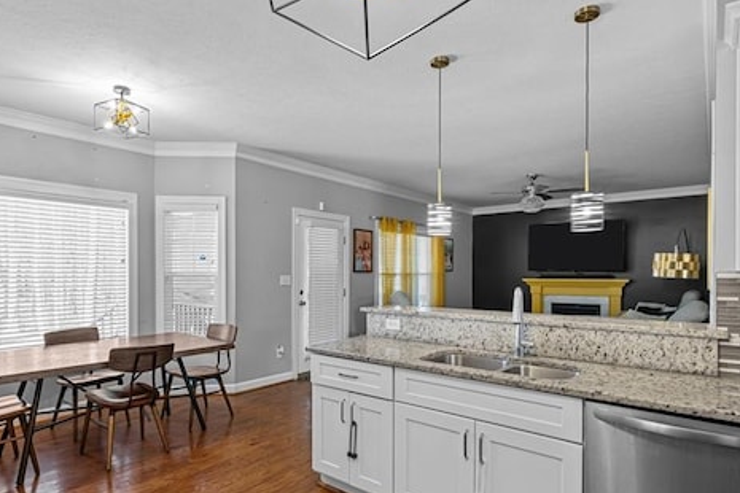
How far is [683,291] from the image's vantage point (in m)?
7.44

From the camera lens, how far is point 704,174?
6481mm

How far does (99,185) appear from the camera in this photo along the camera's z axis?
436cm

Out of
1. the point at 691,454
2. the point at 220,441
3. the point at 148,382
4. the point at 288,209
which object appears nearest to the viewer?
the point at 691,454

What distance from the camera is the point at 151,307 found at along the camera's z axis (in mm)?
4700

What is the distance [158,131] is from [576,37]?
3.51 m

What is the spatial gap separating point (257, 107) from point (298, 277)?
2.29 metres

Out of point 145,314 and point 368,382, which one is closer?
point 368,382

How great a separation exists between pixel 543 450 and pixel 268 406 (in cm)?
305

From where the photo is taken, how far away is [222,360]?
4.75 meters

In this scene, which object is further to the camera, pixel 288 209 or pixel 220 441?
pixel 288 209

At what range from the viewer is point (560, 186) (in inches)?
290

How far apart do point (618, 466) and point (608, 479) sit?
0.07 m

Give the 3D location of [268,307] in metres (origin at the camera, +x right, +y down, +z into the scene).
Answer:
(-1.14, 0.69, 5.18)

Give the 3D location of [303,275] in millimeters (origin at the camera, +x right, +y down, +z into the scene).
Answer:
(-812, 362, 5636)

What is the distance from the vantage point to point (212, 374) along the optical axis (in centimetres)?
389

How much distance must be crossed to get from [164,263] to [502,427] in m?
3.87

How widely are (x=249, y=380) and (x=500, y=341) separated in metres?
3.11

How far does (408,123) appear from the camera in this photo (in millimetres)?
4306

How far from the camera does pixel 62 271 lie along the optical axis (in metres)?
4.10

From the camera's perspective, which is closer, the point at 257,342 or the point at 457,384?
the point at 457,384

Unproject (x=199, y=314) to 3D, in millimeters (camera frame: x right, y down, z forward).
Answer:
(-1770, 706, 4794)

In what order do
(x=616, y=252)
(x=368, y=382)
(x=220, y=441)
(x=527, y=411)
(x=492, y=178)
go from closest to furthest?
(x=527, y=411), (x=368, y=382), (x=220, y=441), (x=492, y=178), (x=616, y=252)
